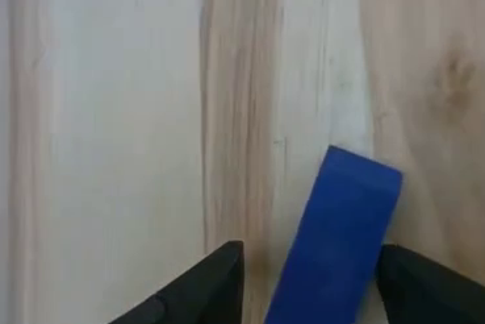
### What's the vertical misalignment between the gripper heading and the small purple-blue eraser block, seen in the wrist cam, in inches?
up 0.5

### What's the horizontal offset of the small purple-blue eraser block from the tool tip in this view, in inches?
right 0.1

